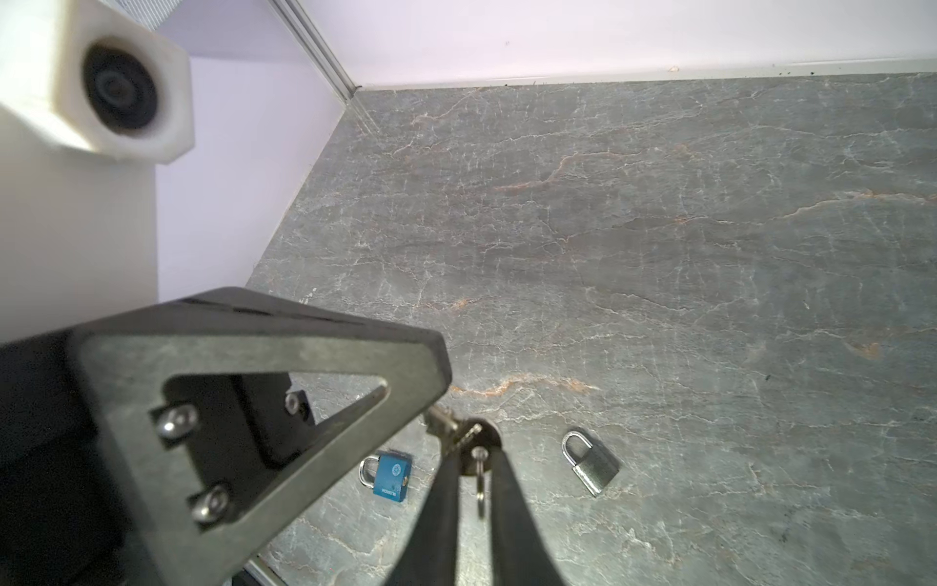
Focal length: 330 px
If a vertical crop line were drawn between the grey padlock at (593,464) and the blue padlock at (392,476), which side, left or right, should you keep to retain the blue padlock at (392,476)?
Left
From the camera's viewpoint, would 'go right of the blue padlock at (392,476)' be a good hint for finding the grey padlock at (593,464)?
Yes
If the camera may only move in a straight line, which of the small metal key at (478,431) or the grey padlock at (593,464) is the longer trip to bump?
The grey padlock
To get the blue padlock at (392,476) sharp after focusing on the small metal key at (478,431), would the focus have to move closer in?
No
